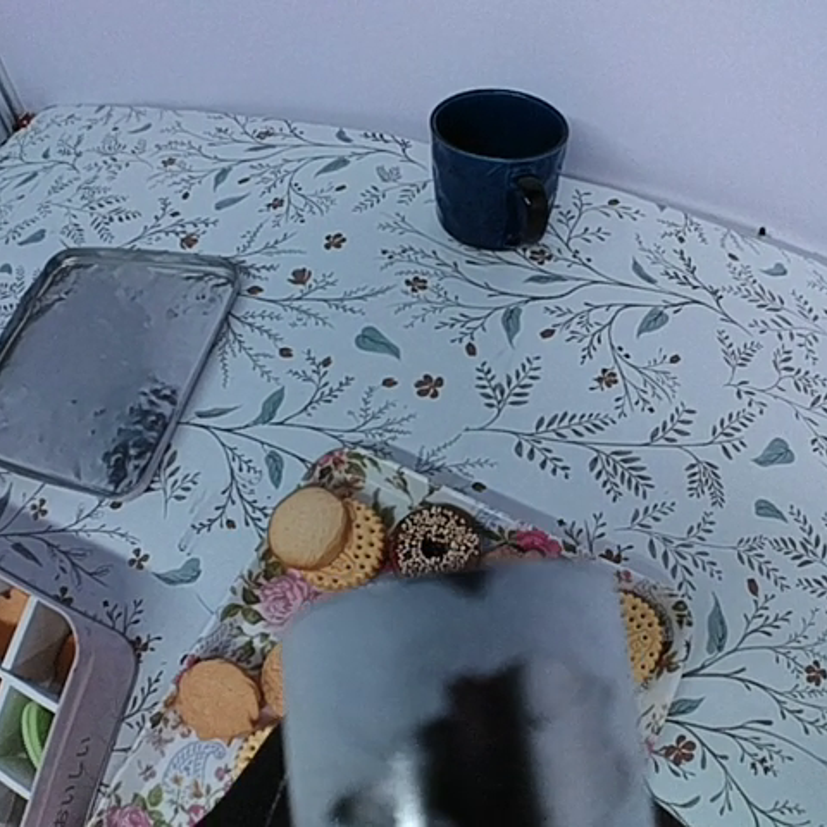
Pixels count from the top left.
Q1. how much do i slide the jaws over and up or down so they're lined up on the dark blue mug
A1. Move 0.054 meters right and 0.098 meters up.

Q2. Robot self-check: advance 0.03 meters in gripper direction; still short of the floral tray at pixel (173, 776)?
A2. Yes.

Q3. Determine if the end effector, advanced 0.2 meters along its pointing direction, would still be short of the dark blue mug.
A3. Yes.

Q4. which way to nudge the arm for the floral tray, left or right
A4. The floral tray? left.

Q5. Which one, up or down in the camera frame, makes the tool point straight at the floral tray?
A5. Down, toward the floral tray.

